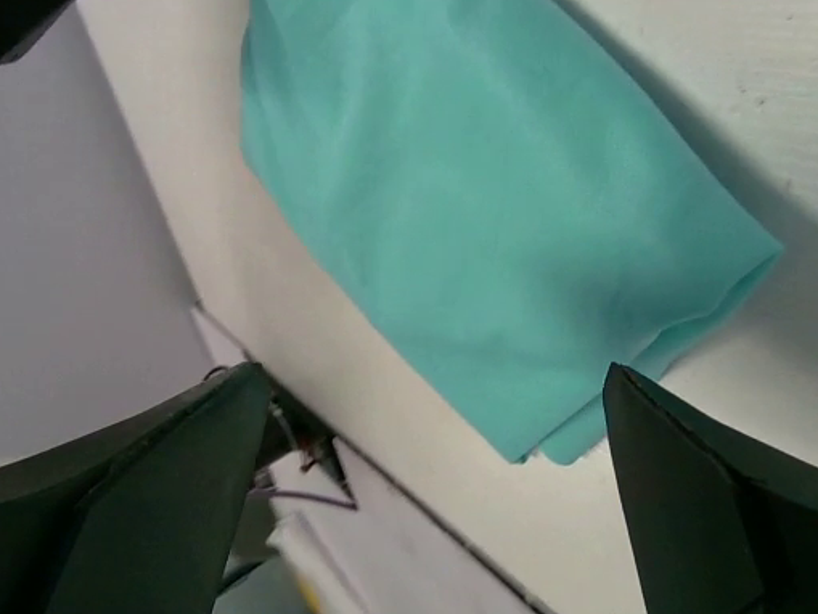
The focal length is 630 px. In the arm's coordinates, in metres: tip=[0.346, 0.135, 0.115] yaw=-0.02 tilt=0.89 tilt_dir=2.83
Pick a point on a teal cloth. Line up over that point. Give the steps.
Teal cloth: pixel (458, 153)
Where the gripper would land: (627, 267)
Offset right in the image: about -0.074 m
Offset up in the image: about 0.011 m
Image right, in the arm's axes = (cos(yaw), sin(yaw)) = (cos(-0.02), sin(-0.02)) = (1.000, -0.020)
Image up, in the arm's axes = (-sin(yaw), cos(yaw)) = (0.020, 1.000)
Move = offset right * image right + offset up * image up = -0.074 * (1.000, -0.020) + 0.011 * (0.020, 1.000) = (-0.074, 0.012) m
Target = tip + move = (0.346, 0.135) + (-0.074, 0.012) = (0.272, 0.147) m
Length of the move = sqrt((-0.074)^2 + 0.012^2) = 0.075 m
Lined up to begin with (within 0.02 m)? 0.075 >= 0.02, so no
